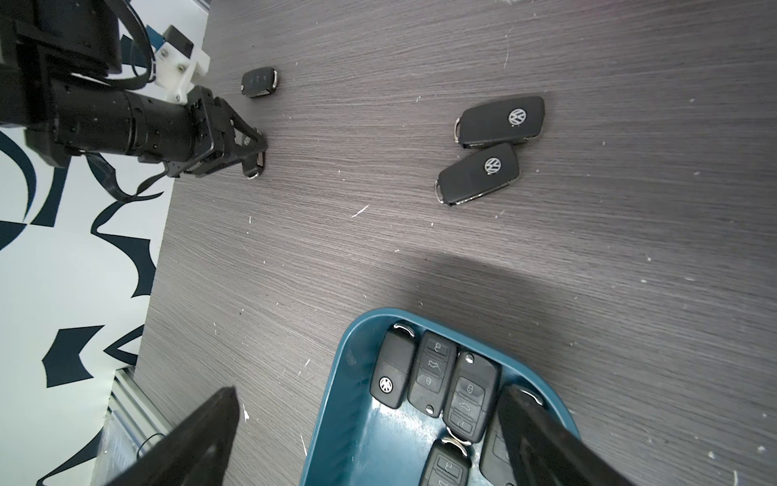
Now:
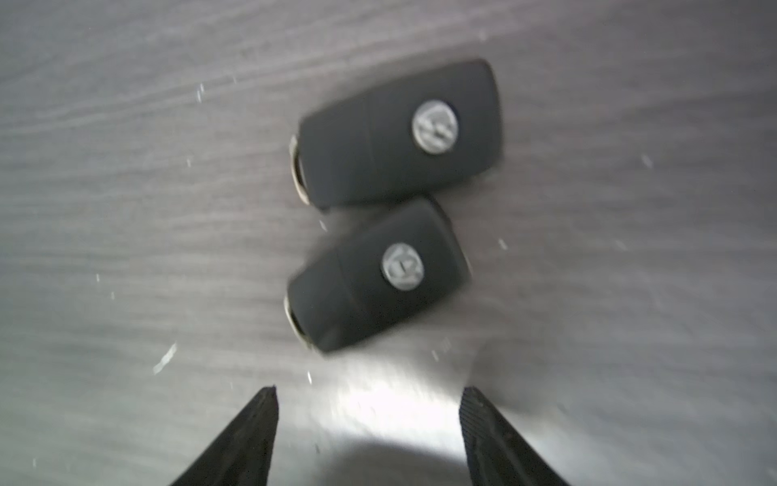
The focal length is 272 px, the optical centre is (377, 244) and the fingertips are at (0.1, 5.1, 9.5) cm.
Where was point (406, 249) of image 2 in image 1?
[495, 160]
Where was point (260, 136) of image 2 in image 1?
[440, 118]
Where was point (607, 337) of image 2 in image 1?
[583, 223]
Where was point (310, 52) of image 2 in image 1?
[471, 89]
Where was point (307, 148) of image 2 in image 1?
[465, 120]
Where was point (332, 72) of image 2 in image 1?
[479, 97]
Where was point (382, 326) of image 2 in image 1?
[478, 188]
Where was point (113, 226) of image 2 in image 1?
[356, 148]
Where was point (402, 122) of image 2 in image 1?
[505, 114]
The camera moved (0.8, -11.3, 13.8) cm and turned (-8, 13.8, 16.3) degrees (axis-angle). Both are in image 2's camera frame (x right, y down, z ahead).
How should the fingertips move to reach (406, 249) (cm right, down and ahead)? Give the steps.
Match in image 1: (495, 160)
Lens distortion: small, but non-square pixels can throw off triangulation
Estimated depth: about 8.4 cm
Right of the camera = (x - centre x) * depth / focal length = (406 - 377) * 8.4 / 272 = 0.9 cm
Down from the camera = (y - centre y) * depth / focal length = (249 - 244) * 8.4 / 272 = 0.2 cm
Offset = (right, down, depth) - fingertips = (0.9, 0.2, 8.4) - (0.1, 5.1, 9.5) = (0.8, -4.9, -1.1) cm
Between the fingers? no
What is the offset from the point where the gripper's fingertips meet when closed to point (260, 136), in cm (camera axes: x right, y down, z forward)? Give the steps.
Match in image 1: (440, 118)
Lens distortion: small, but non-square pixels can throw off triangulation
Estimated depth: about 11.1 cm
Right of the camera: about -4.8 cm
Down from the camera: about -4.1 cm
Offset = (right, down, depth) - fingertips = (-4.8, -4.1, 11.1) - (0.1, 5.1, 9.5) = (-4.9, -9.2, 1.6) cm
Between the fingers? no
